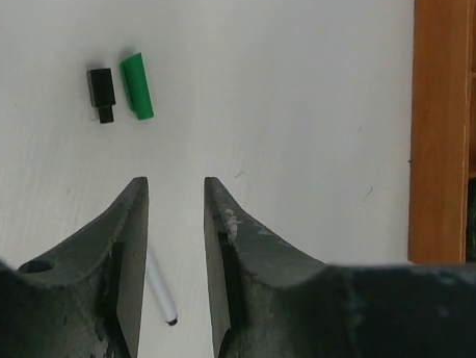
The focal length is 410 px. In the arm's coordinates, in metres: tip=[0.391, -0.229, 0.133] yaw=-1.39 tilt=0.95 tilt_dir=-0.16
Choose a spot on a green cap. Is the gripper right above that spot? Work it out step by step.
Green cap: pixel (134, 76)
Where the gripper would land: (96, 164)
Gap right in the image ≈ 0.021 m
Gap up in the image ≈ 0.054 m
Image right, in the arm's axes = (cos(yaw), sin(yaw)) = (cos(-1.39), sin(-1.39)) = (0.180, -0.984)
Image up, in the arm's axes = (-sin(yaw), cos(yaw)) = (0.984, 0.180)
Move = gap right × image right + gap up × image up = 0.021 × (0.180, -0.984) + 0.054 × (0.984, 0.180) = (0.057, -0.011) m
New position = tip + move = (0.391, -0.229) + (0.057, -0.011) = (0.448, -0.240) m
Distance to move = √(0.057² + (-0.011)²) = 0.058 m
Lined up (within 0.02 m)? 0.058 ≥ 0.02, so no
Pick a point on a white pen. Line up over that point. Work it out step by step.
White pen: pixel (159, 289)
Where the gripper would land: (96, 164)
Gap right in the image ≈ 0.041 m
Gap up in the image ≈ -0.086 m
Image right, in the arm's axes = (cos(yaw), sin(yaw)) = (cos(-1.39), sin(-1.39)) = (0.180, -0.984)
Image up, in the arm's axes = (-sin(yaw), cos(yaw)) = (0.984, 0.180)
Move = gap right × image right + gap up × image up = 0.041 × (0.180, -0.984) + (-0.086) × (0.984, 0.180) = (-0.077, -0.056) m
New position = tip + move = (0.391, -0.229) + (-0.077, -0.056) = (0.314, -0.285) m
Distance to move = √((-0.077)² + (-0.056)²) = 0.095 m
Lined up before moving (within 0.02 m)? 0.095 ≥ 0.02, so no
